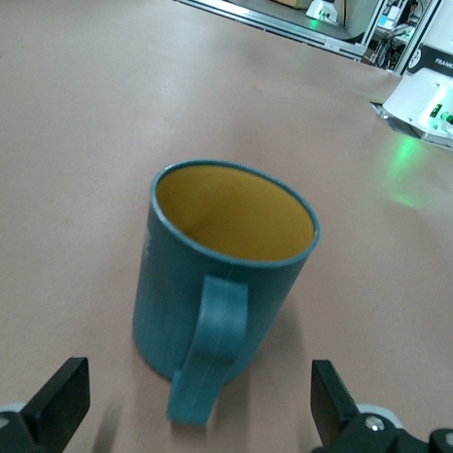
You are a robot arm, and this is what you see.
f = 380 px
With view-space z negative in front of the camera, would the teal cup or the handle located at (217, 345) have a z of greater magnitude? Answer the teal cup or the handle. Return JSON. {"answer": "the teal cup"}
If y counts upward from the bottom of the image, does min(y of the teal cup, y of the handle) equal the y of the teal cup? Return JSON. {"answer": "no"}
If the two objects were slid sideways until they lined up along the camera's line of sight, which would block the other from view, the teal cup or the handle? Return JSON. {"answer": "the handle"}
